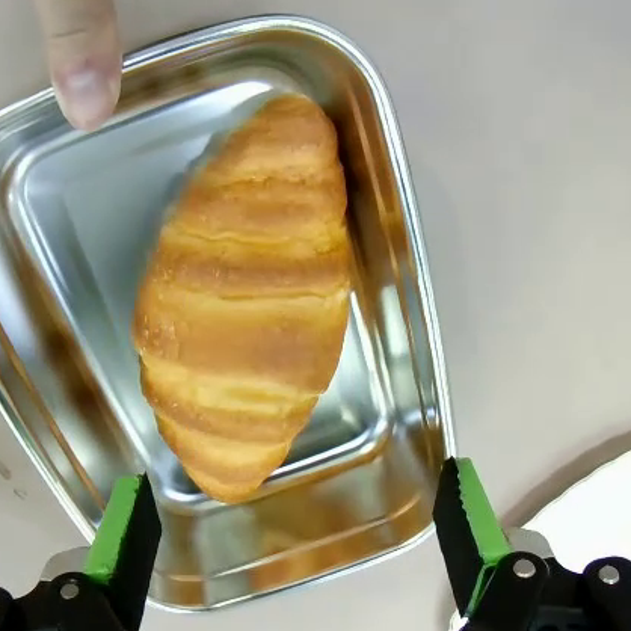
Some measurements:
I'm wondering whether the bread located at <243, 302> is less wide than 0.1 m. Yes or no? yes
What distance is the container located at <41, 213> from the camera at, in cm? 17.5 cm
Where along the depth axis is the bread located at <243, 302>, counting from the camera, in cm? 15.8 cm
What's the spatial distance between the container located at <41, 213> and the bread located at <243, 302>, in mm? 79 mm
